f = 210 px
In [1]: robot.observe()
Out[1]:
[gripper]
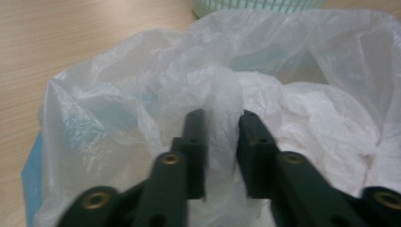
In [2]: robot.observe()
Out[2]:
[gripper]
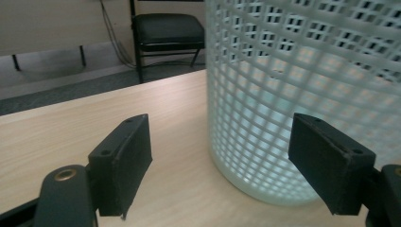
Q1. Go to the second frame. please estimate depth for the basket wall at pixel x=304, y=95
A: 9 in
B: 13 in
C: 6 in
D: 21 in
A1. C: 6 in

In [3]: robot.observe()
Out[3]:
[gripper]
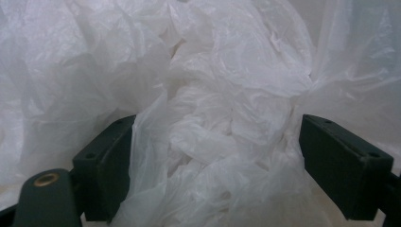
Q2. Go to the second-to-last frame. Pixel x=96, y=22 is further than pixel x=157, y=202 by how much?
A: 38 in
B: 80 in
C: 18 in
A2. A: 38 in

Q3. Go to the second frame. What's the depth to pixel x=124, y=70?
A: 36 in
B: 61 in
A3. B: 61 in

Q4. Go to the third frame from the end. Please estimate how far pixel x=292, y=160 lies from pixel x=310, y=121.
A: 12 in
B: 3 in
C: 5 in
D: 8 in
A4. C: 5 in

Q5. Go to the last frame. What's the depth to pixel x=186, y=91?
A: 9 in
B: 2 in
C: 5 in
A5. C: 5 in

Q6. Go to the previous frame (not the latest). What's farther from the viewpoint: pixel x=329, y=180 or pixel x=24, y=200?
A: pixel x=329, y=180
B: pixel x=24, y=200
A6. B: pixel x=24, y=200

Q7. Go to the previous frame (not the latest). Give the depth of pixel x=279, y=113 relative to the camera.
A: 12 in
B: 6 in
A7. B: 6 in

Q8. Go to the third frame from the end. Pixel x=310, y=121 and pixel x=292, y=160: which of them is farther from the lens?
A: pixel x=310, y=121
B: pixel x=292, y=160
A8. A: pixel x=310, y=121

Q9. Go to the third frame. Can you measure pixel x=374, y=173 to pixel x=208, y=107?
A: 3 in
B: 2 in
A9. A: 3 in

